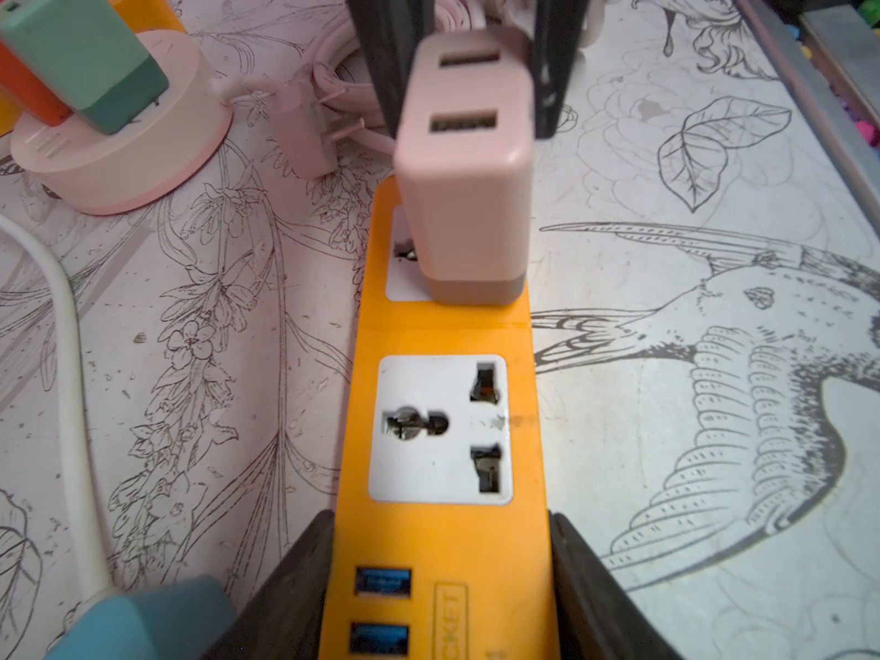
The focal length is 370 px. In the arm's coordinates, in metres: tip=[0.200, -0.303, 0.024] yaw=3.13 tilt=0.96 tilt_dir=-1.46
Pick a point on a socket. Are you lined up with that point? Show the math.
Socket: at (446, 336)
Spot straight below the gripper: (443, 532)
Offset right in the image ≈ 0.005 m
Offset up in the image ≈ 0.043 m
Image right, in the arm's axes = (cos(yaw), sin(yaw)) = (cos(3.13), sin(3.13)) = (-1.000, 0.012)
Image up, in the arm's axes = (-sin(yaw), cos(yaw)) = (-0.012, -1.000)
Move = offset right * image right + offset up * image up = 0.005 * (-1.000, 0.012) + 0.043 * (-0.012, -1.000) = (-0.006, -0.043) m
Target = tip + move = (0.200, -0.303) + (-0.006, -0.043) = (0.194, -0.346) m
Distance to move = sqrt((-0.006)^2 + (-0.043)^2) = 0.043 m
Lined up (within 0.02 m)? 0.043 >= 0.02, so no
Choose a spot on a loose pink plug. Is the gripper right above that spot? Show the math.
Loose pink plug: at (303, 130)
Spot straight below the gripper: (443, 532)
Offset right in the image ≈ -0.058 m
Offset up in the image ≈ 0.142 m
Image right, in the arm's axes = (cos(yaw), sin(yaw)) = (cos(3.13), sin(3.13)) = (-1.000, 0.012)
Image up, in the arm's axes = (-sin(yaw), cos(yaw)) = (-0.012, -1.000)
Move = offset right * image right + offset up * image up = -0.058 * (-1.000, 0.012) + 0.142 * (-0.012, -1.000) = (0.056, -0.143) m
Target = tip + move = (0.200, -0.303) + (0.056, -0.143) = (0.256, -0.446) m
Distance to move = sqrt(0.056^2 + (-0.143)^2) = 0.154 m
Lined up (within 0.02 m)? 0.154 >= 0.02, so no
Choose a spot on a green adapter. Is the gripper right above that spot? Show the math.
Green adapter: at (81, 61)
Spot straight below the gripper: (443, 532)
Offset right in the image ≈ -0.135 m
Offset up in the image ≈ 0.152 m
Image right, in the arm's axes = (cos(yaw), sin(yaw)) = (cos(3.13), sin(3.13)) = (-1.000, 0.012)
Image up, in the arm's axes = (-sin(yaw), cos(yaw)) = (-0.012, -1.000)
Move = offset right * image right + offset up * image up = -0.135 * (-1.000, 0.012) + 0.152 * (-0.012, -1.000) = (0.133, -0.154) m
Target = tip + move = (0.200, -0.303) + (0.133, -0.154) = (0.333, -0.457) m
Distance to move = sqrt(0.133^2 + (-0.154)^2) = 0.203 m
Lined up (within 0.02 m)? 0.203 >= 0.02, so no
